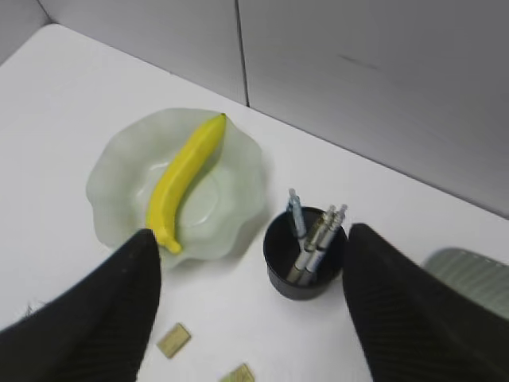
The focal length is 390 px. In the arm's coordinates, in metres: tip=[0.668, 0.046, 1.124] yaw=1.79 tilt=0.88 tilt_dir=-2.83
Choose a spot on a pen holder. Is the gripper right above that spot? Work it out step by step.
Pen holder: pixel (305, 274)
Spot straight below the gripper: (283, 334)
Offset right in the picture ≈ 0.027 m
Offset up in the picture ≈ 0.056 m
Picture right, in the arm's axes = (cos(yaw), sin(yaw)) = (cos(1.79), sin(1.79)) = (-0.217, 0.976)
Picture up, in the arm's axes = (-sin(yaw), cos(yaw)) = (-0.976, -0.217)
Move = offset right × picture right + offset up × picture up = 0.027 × (-0.217, 0.976) + 0.056 × (-0.976, -0.217) = (-0.061, 0.014) m
Goal = tip + move = (0.668, 0.046) + (-0.061, 0.014) = (0.607, 0.060) m
Distance to move = √((-0.061)² + 0.014²) = 0.063 m
Lined up (within 0.02 m)? 0.063 ≥ 0.02, so no
